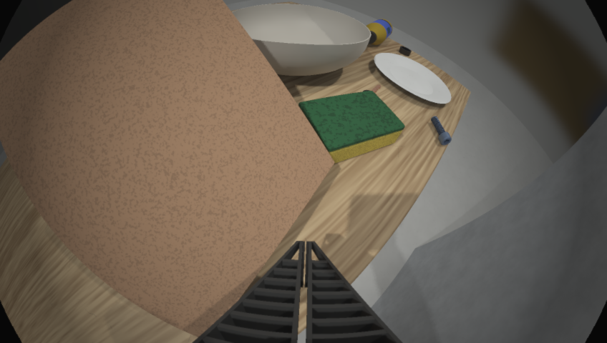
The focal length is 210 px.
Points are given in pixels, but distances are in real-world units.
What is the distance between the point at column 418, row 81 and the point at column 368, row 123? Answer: About 246 millimetres
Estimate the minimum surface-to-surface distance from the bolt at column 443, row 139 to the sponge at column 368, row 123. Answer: About 80 millimetres
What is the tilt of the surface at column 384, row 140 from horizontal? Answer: About 89°
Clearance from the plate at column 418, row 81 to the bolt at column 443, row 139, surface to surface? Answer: About 37 millimetres
